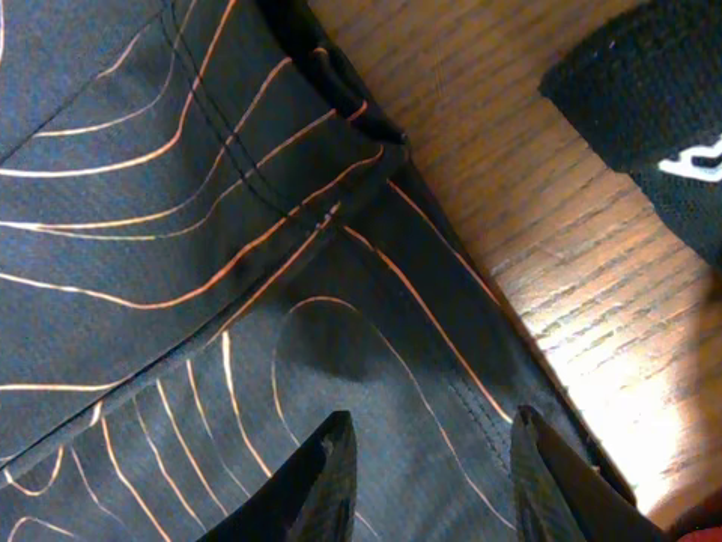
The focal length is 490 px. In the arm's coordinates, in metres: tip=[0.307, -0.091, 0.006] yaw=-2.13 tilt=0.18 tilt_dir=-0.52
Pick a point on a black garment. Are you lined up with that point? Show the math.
Black garment: pixel (694, 66)
Where the gripper would land: (430, 399)
Gap right in the image: about 0.037 m
Gap up in the image: about 0.068 m
Image right, in the arm's axes = (cos(yaw), sin(yaw)) = (cos(-2.13), sin(-2.13)) = (-0.531, -0.848)
Image up, in the arm's axes = (-sin(yaw), cos(yaw)) = (0.848, -0.531)
Move = gap right * image right + gap up * image up = 0.037 * (-0.531, -0.848) + 0.068 * (0.848, -0.531) = (0.038, -0.067) m
New position = tip + move = (0.307, -0.091) + (0.038, -0.067) = (0.345, -0.158) m
Length of the move = sqrt(0.038^2 + (-0.067)^2) = 0.077 m
Lined up (within 0.02 m)? 0.077 >= 0.02, so no
